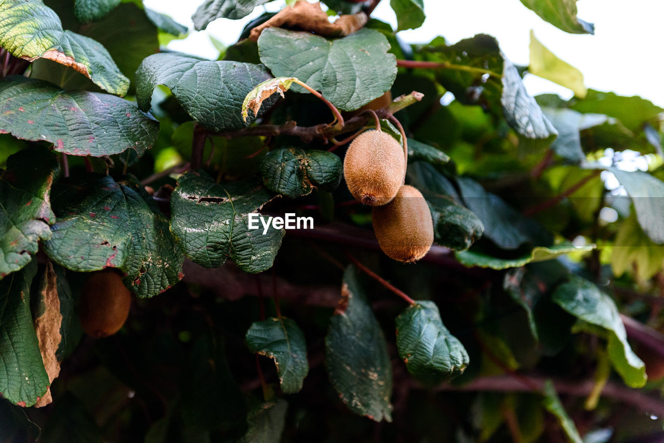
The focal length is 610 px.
the fuzzy brown kiwi at (404, 225) how wide
Roughly is fine. Reply in plain English.
Answer: I'd estimate 4 cm.
the hanging kiwi fruit at (104, 303) how wide
Roughly is fine. Reply in plain English.
Answer: I'd estimate 4 cm.
Which one is closer to the lens, the green leaf at (358, 353) or the fuzzy brown kiwi at (404, 225), in this image? Reply in plain English.
Answer: The closer one is the fuzzy brown kiwi.
Depth estimate for the hanging kiwi fruit at (104, 303), please. Roughly is fine. Reply in plain English.
Answer: About 48 cm.
